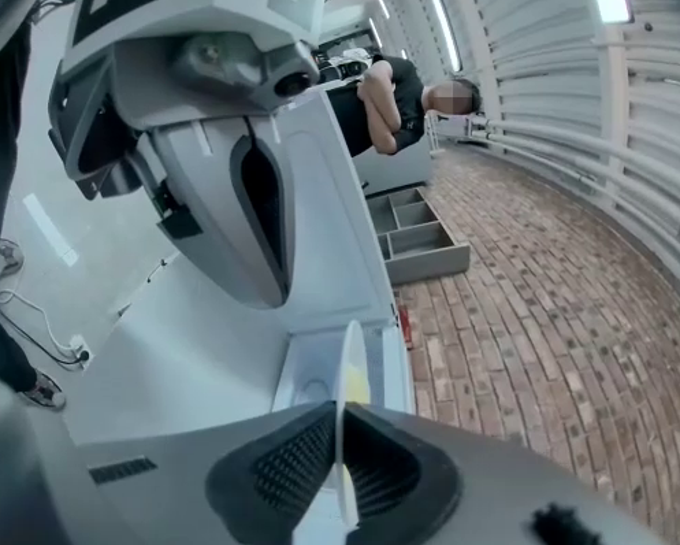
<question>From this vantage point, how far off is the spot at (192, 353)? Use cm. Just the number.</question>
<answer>23.8</answer>
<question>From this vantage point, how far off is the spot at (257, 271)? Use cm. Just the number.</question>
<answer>9.6</answer>
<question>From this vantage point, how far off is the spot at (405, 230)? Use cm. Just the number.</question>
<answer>101.0</answer>
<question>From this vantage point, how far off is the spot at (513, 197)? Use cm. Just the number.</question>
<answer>117.6</answer>
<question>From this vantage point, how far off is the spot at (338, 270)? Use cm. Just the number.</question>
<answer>31.0</answer>
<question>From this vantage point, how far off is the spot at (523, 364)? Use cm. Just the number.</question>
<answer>45.3</answer>
